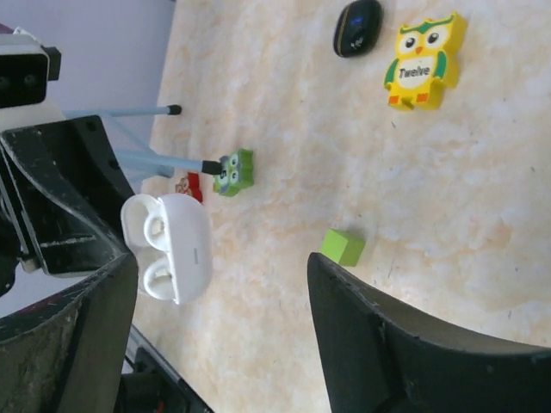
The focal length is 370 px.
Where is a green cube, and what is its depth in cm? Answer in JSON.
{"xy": [343, 245], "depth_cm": 32.1}
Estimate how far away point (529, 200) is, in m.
0.236
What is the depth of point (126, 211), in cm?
21.0
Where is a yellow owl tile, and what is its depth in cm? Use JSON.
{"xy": [424, 66], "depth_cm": 28.9}
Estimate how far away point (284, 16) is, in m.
0.479
